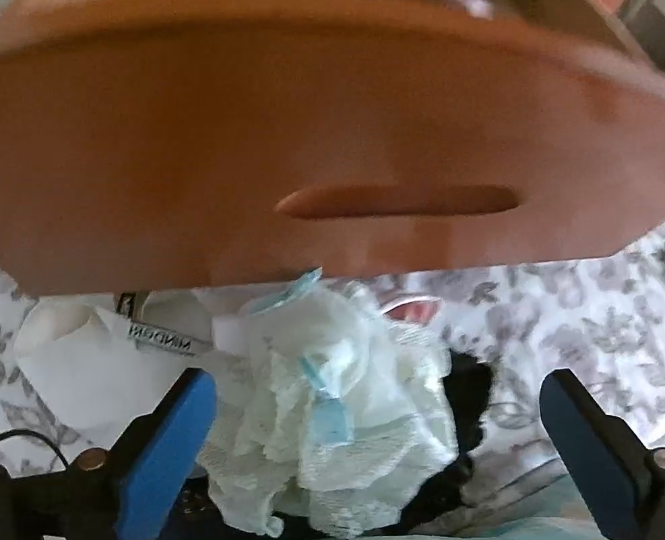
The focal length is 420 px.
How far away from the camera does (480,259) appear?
0.21 m

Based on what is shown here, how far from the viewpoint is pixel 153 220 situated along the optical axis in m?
0.14

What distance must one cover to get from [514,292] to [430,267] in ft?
0.63

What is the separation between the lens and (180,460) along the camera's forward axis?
8.8 centimetres

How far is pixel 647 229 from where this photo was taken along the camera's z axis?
206mm

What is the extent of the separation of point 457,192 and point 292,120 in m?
0.07

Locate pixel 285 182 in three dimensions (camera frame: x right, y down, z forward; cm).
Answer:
(-1.5, -2.7, 12.9)

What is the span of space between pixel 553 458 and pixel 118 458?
1.060 ft

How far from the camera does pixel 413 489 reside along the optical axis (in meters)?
0.19

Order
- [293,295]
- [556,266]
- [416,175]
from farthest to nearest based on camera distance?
[556,266] > [293,295] > [416,175]

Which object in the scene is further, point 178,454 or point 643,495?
point 178,454

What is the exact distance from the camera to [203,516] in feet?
0.66

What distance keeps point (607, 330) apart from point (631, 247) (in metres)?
0.14

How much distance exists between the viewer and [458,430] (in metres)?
0.25

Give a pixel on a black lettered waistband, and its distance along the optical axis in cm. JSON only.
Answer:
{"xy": [163, 339], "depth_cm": 23.7}

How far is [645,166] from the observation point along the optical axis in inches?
5.54

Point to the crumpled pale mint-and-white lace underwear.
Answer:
(337, 409)

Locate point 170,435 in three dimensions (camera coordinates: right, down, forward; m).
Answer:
(-0.038, 0.038, 0.085)

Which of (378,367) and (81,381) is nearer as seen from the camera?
(378,367)
